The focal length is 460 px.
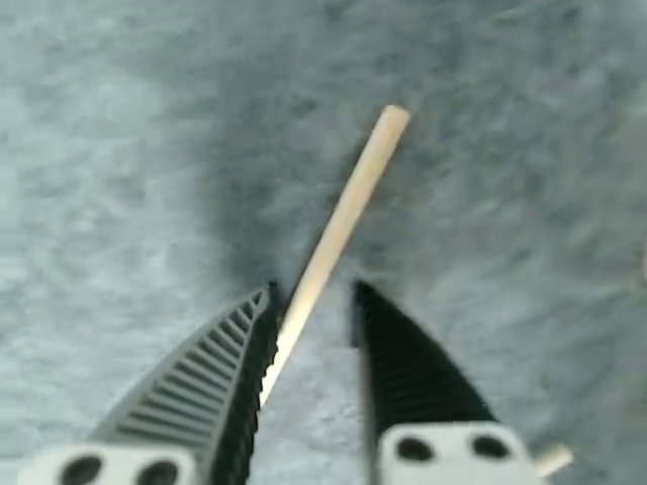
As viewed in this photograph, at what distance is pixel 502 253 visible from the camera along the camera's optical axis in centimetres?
11.6

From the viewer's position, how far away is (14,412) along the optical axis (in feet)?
0.444

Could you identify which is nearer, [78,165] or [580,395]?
[78,165]

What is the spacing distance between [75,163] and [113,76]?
22mm

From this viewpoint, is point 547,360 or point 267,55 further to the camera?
point 547,360

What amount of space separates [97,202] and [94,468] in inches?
2.33

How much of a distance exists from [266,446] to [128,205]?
8.7 centimetres

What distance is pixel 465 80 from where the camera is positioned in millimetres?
97

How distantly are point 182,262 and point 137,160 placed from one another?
2.7 cm

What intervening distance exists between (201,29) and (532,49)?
0.068m

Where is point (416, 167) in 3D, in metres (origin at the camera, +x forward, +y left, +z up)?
(0.105, -0.022, 0.018)

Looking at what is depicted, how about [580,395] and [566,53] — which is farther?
[580,395]

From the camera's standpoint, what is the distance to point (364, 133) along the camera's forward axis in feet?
0.333

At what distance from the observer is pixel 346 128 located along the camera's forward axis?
10.1 cm

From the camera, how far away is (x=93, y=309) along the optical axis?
0.393 feet

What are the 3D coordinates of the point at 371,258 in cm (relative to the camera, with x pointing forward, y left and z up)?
(11.6, -1.3, -0.3)

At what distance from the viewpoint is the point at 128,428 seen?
8.1 centimetres

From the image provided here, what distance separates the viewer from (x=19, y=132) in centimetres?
9.9

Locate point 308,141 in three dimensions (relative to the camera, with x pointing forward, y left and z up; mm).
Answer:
(102, 3, 23)

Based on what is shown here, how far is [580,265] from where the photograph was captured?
4.67 inches

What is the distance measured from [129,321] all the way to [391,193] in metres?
0.076
